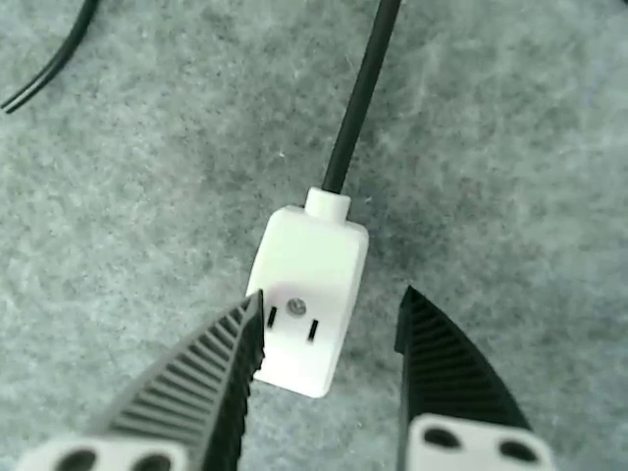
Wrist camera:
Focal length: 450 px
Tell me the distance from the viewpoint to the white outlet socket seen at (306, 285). 11.2 cm.
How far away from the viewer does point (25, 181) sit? 12.5 cm.
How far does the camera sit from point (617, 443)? 13.2 cm.
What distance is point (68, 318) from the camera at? 13.2 cm.
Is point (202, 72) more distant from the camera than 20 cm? No.
